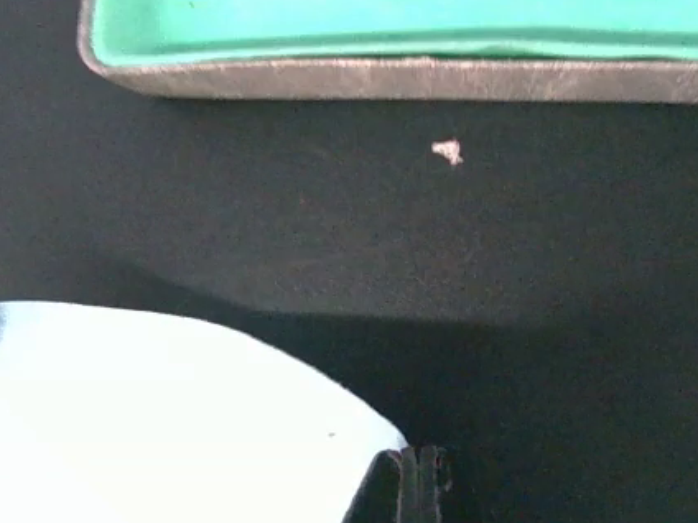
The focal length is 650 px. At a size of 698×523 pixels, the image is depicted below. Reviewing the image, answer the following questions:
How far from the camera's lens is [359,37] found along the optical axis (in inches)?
5.41

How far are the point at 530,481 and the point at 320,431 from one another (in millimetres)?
43

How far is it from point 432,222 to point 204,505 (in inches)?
2.71

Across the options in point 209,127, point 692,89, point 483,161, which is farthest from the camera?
point 209,127

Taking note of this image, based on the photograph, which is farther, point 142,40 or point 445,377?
point 142,40

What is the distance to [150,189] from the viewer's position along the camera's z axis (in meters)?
0.152

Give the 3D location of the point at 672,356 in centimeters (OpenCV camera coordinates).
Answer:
(5.9, 1.7, 11.4)

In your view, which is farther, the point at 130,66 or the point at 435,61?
the point at 130,66

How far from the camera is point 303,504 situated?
0.364ft

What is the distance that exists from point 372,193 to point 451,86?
27mm

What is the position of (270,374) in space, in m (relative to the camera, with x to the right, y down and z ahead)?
(-0.013, 0.019, 0.113)

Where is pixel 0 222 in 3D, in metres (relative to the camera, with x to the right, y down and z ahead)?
(-0.086, -0.010, 0.165)

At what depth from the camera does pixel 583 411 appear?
0.386ft

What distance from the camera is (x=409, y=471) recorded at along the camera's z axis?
8.7 cm

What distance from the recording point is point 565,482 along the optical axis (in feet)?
0.385

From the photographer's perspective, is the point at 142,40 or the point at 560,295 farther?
the point at 142,40

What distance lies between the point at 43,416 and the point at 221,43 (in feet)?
0.289

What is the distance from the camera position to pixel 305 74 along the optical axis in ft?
0.417

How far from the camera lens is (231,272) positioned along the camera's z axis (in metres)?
0.144

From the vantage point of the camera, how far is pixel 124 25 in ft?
0.476

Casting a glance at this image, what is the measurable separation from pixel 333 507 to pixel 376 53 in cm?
8.1

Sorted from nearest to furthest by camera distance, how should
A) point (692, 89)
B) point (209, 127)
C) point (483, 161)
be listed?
point (692, 89)
point (483, 161)
point (209, 127)
